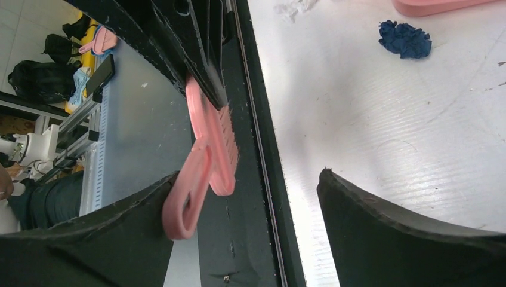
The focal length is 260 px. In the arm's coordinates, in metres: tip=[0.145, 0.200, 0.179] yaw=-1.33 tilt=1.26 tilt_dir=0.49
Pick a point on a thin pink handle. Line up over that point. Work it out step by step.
Thin pink handle: pixel (183, 203)
Spot straight below the gripper: (344, 198)
Offset right in the picture: about -0.015 m
Offset up in the picture: about -0.017 m
Picture right, in the arm's axes = (cos(yaw), sin(yaw)) = (cos(-1.33), sin(-1.33)) = (0.238, -0.971)
Picture up, in the arm's axes = (-sin(yaw), cos(yaw)) = (0.971, 0.238)
Move = offset right * picture right + offset up * picture up = -0.015 * (0.238, -0.971) + (-0.017) * (0.971, 0.238) = (-0.020, 0.011) m
Goal = tip + move = (0.145, 0.200) + (-0.020, 0.011) = (0.125, 0.211) m
Length of the move = sqrt((-0.020)^2 + 0.011^2) = 0.023 m
Lined up before the move (within 0.02 m)? 0.023 >= 0.02, so no
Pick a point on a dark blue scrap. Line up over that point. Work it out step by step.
Dark blue scrap: pixel (404, 40)
Spot straight below the gripper: (344, 198)
Offset right in the picture: about 0.083 m
Offset up in the picture: about 0.154 m
Picture right, in the arm's axes = (cos(yaw), sin(yaw)) = (cos(-1.33), sin(-1.33)) = (0.238, -0.971)
Picture up, in the arm's axes = (-sin(yaw), cos(yaw)) = (0.971, 0.238)
Move = offset right * picture right + offset up * picture up = 0.083 * (0.238, -0.971) + 0.154 * (0.971, 0.238) = (0.169, -0.044) m
Goal = tip + move = (0.145, 0.200) + (0.169, -0.044) = (0.314, 0.156) m
Length of the move = sqrt(0.169^2 + (-0.044)^2) = 0.175 m
Lined up before the move (within 0.02 m)? 0.175 >= 0.02, so no
